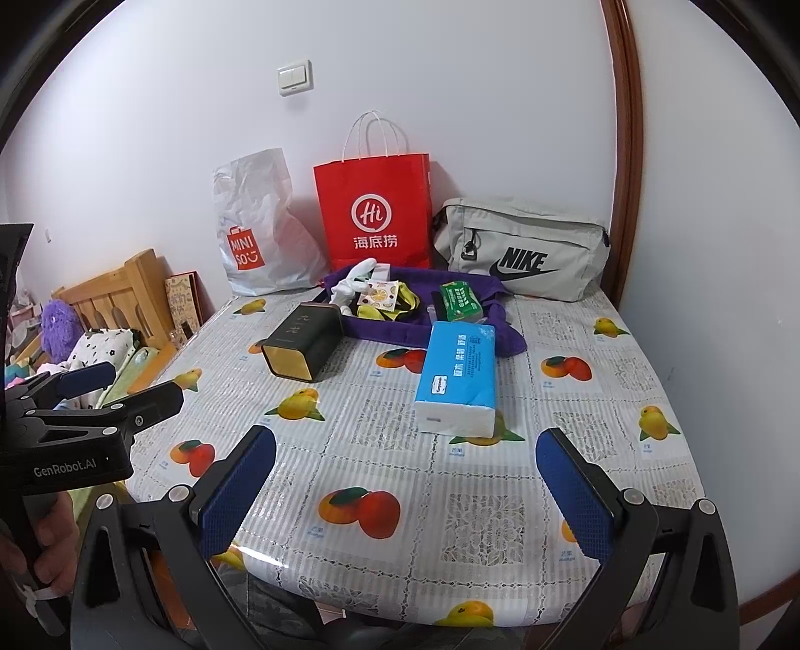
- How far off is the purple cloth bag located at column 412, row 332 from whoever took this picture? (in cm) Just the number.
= 47.4
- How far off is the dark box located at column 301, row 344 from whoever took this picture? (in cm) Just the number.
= 40.5
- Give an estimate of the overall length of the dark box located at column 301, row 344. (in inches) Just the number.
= 5.6
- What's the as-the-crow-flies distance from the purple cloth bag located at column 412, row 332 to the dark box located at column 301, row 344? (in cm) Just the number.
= 17.0
